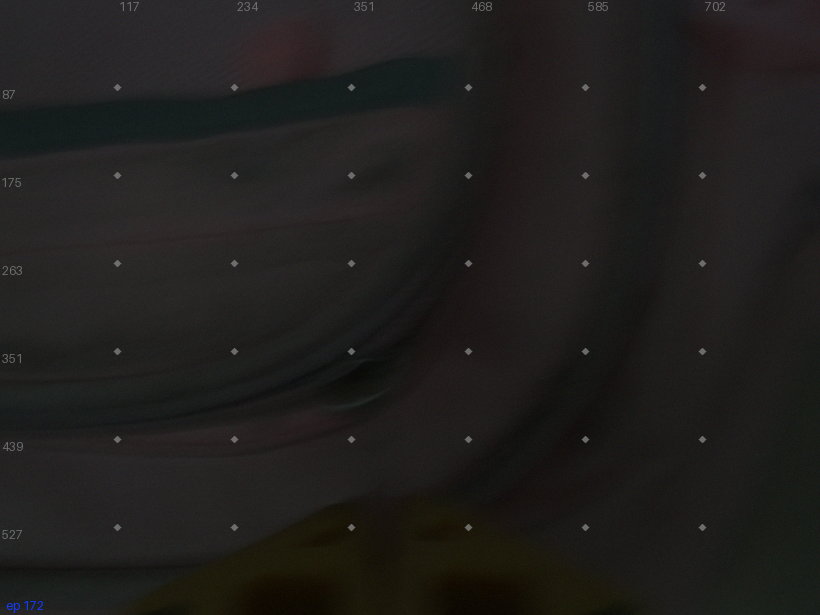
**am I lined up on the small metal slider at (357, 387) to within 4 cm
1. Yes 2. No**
1. Yes

